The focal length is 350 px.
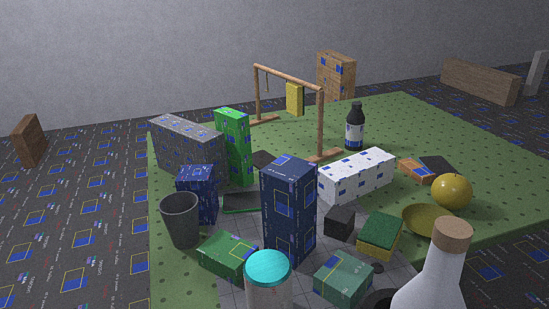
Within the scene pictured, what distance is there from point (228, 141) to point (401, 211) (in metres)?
0.433

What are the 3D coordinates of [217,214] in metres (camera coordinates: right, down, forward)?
(-0.132, 0.137, 0.800)

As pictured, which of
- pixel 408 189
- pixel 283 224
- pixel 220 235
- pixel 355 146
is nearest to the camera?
pixel 283 224

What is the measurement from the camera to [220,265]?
623 millimetres

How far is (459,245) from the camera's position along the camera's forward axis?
28.8cm

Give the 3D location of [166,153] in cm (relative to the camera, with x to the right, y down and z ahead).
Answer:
(-29.2, -0.2, 94.0)

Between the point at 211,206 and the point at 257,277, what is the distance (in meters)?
0.277

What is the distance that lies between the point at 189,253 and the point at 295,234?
0.233 m

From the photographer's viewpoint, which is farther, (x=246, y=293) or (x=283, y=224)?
(x=283, y=224)

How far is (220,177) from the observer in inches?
34.69

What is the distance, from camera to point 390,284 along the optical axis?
2.011 ft

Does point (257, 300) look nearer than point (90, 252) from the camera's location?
Yes

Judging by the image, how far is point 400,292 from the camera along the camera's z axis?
0.358 m

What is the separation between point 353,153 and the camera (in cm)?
103.3

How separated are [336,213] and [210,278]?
0.910 ft

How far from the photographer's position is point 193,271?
659 mm

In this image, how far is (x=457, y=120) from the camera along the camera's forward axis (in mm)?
1210

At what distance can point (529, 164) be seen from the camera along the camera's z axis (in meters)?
0.944

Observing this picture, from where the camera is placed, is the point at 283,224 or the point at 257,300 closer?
the point at 257,300

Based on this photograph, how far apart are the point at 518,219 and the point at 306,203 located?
49.4cm

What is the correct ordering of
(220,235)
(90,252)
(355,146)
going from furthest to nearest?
(90,252), (355,146), (220,235)

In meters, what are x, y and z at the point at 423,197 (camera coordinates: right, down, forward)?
(0.356, 0.103, 0.831)

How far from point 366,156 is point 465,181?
0.733 feet
